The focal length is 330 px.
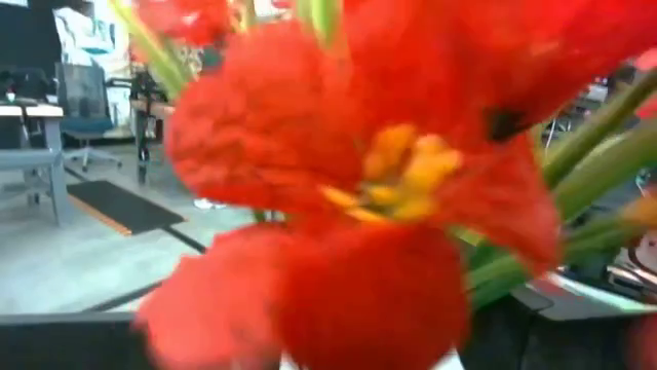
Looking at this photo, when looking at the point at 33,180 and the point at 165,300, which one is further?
the point at 33,180

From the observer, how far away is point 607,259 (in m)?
0.523

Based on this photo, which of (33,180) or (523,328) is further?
(33,180)

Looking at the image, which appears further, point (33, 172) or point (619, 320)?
point (33, 172)

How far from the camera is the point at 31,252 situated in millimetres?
2027

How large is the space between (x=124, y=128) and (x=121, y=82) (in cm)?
67.7

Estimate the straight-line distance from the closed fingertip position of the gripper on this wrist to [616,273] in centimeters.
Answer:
62.5

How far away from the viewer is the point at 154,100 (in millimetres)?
3145

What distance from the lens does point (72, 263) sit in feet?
6.443

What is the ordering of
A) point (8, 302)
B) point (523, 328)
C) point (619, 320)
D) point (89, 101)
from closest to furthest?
point (619, 320)
point (523, 328)
point (8, 302)
point (89, 101)

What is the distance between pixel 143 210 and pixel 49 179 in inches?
26.29

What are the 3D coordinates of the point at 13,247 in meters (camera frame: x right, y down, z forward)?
(-1.998, 0.370, 2.069)

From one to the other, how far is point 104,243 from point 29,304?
26.01 inches

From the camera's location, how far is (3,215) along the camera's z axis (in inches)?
96.65

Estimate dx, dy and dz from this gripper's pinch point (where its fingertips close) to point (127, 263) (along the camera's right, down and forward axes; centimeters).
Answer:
(-126.2, 44.3, 191.2)

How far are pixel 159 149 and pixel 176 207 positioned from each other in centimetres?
76.7

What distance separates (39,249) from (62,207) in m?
0.474

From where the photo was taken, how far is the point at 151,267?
2010 mm

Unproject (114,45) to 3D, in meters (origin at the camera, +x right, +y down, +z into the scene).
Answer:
(-2.678, -1.754, 4.051)

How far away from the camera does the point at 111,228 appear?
243.2 centimetres

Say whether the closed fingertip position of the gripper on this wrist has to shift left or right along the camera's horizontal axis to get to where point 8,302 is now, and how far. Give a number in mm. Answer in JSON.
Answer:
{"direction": "left", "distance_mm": 1578}

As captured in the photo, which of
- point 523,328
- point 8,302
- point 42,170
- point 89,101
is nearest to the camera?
point 523,328

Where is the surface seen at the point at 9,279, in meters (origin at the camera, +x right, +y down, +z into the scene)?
(-1.730, 0.487, 1.770)

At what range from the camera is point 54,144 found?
2.272 meters

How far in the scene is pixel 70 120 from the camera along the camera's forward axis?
3.570 m

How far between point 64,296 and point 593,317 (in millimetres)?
2214

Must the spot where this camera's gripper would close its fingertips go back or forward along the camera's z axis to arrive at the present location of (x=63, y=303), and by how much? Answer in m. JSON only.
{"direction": "forward", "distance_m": 1.519}
